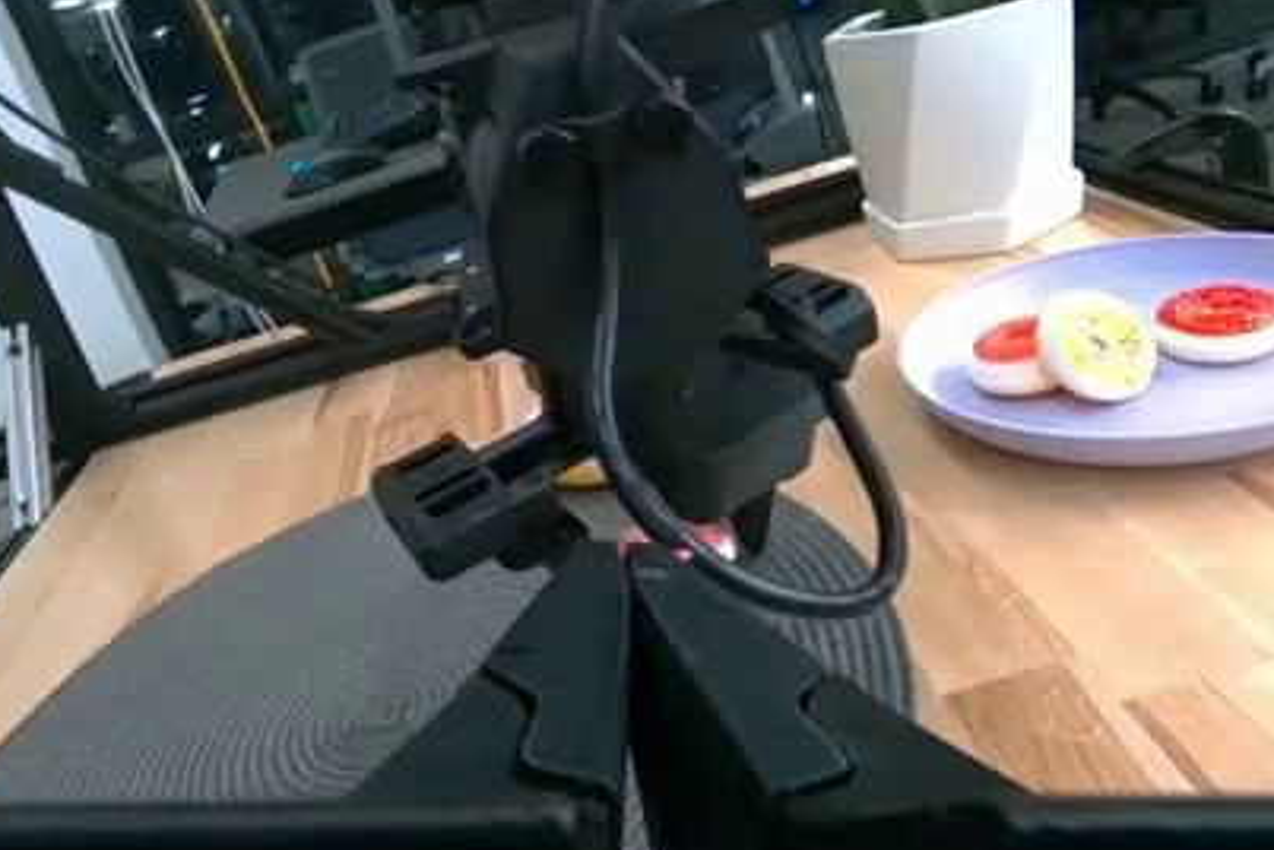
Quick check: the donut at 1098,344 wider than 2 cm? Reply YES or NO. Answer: YES
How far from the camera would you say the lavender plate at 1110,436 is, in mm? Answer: 370 mm
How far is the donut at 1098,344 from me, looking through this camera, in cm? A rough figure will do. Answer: 42 cm
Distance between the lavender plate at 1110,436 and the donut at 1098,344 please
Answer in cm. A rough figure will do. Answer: 7 cm
